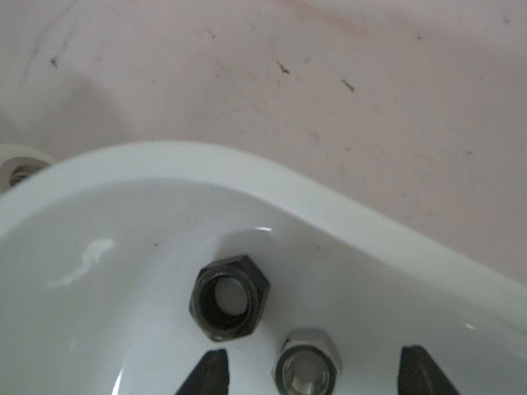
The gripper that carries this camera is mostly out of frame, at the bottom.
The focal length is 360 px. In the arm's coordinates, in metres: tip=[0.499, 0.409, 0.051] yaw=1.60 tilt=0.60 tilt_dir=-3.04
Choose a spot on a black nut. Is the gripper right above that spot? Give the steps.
Black nut: pixel (231, 289)
Spot straight below the gripper: (314, 355)
Offset right in the picture ≈ -0.026 m
Offset up in the picture ≈ 0.017 m
Picture right, in the arm's axes = (cos(yaw), sin(yaw)) = (cos(1.60), sin(1.60)) = (-0.029, 1.000)
Picture up, in the arm's axes = (-sin(yaw), cos(yaw)) = (-1.000, -0.029)
Move = offset right · picture right + offset up · picture up = -0.026 · (-0.029, 1.000) + 0.017 · (-1.000, -0.029) = (-0.016, -0.026) m
Goal = tip + move = (0.499, 0.409) + (-0.016, -0.026) = (0.483, 0.383) m
Distance to move = √((-0.016)² + (-0.026)²) = 0.031 m
Lined up (within 0.02 m)? 0.031 ≥ 0.02, so no
